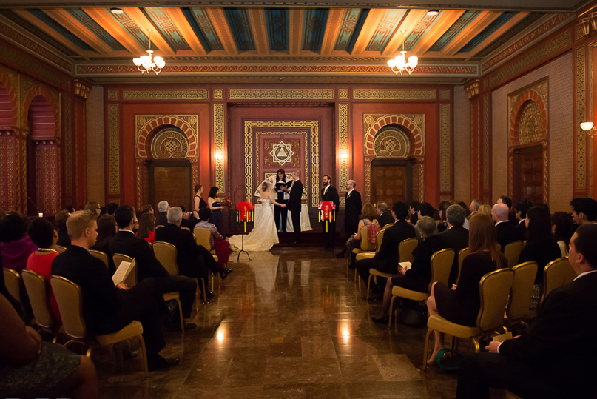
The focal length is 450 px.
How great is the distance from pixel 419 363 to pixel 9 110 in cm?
853

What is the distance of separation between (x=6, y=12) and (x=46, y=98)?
7.03ft

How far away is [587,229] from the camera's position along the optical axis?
72.2 inches

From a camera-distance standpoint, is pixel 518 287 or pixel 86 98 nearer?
pixel 518 287

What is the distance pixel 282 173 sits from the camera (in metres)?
10.5

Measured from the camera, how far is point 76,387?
76.1 inches

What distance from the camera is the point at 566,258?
3.00 m

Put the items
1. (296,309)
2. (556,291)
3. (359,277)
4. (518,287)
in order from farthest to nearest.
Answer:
1. (359,277)
2. (296,309)
3. (518,287)
4. (556,291)

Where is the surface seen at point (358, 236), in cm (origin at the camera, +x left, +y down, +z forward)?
(-83, 51, 619)

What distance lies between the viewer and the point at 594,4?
6.63 metres

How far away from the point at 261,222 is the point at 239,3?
4664 mm

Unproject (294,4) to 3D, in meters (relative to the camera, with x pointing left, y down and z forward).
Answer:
(0.06, -2.86, 6.69)

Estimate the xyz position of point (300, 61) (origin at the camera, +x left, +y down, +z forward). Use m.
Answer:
(-0.06, -3.27, 10.75)

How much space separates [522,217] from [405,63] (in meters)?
5.40

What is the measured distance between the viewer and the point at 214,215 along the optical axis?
31.7 feet

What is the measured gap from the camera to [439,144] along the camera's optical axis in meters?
11.6

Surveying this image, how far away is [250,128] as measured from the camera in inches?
464

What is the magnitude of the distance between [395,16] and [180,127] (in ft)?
19.5

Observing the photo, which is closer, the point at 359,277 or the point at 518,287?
the point at 518,287

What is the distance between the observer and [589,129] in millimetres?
6794

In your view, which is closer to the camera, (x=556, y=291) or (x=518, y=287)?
(x=556, y=291)

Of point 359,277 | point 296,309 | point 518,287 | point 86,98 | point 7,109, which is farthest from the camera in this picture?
point 86,98

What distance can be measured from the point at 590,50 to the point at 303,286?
569 centimetres
